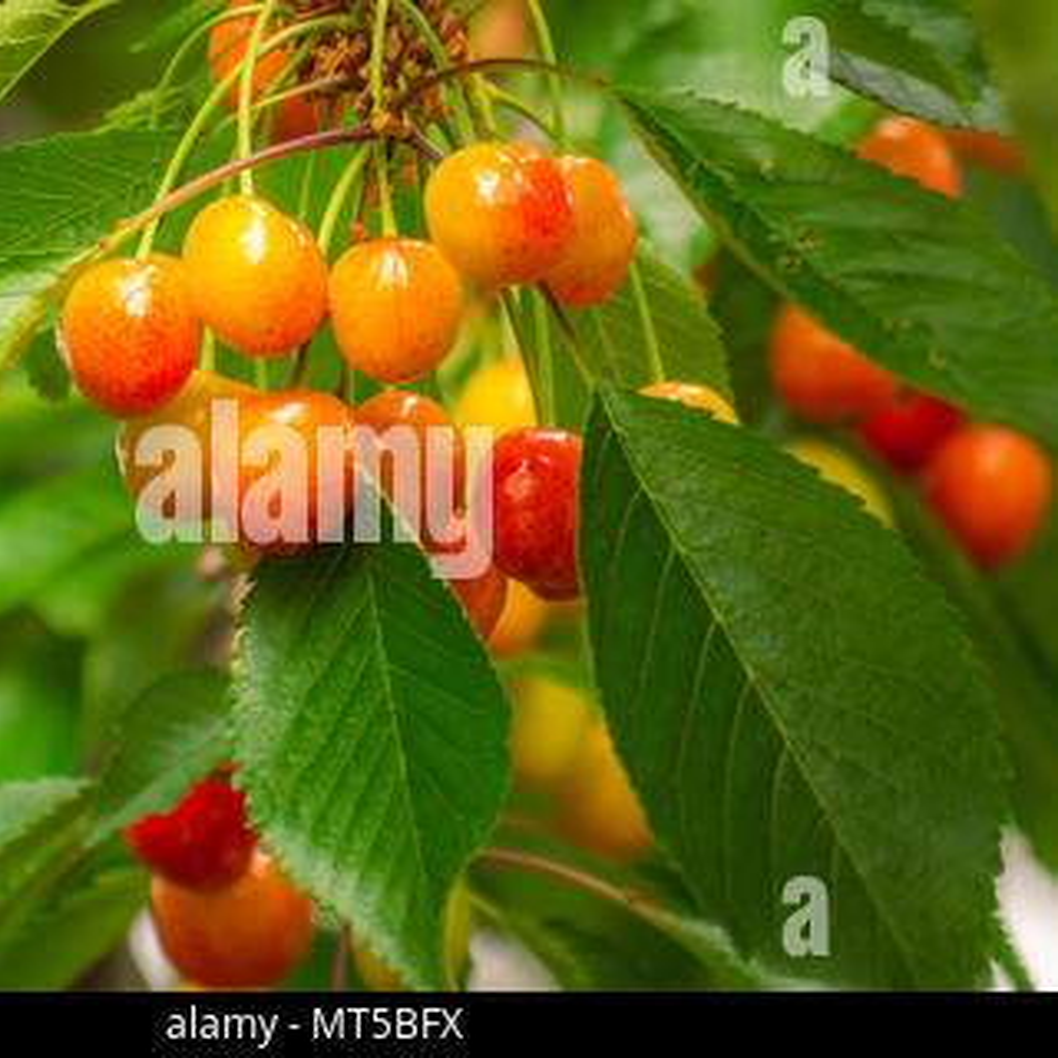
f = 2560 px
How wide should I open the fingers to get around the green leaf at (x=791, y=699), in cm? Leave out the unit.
4
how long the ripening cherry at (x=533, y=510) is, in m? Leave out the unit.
0.02
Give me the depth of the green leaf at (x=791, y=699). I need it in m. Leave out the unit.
0.29
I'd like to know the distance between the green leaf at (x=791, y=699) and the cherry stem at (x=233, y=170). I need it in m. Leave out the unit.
0.09
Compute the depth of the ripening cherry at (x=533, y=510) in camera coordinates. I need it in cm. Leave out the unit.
30
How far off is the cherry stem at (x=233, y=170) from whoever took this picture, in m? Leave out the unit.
0.30
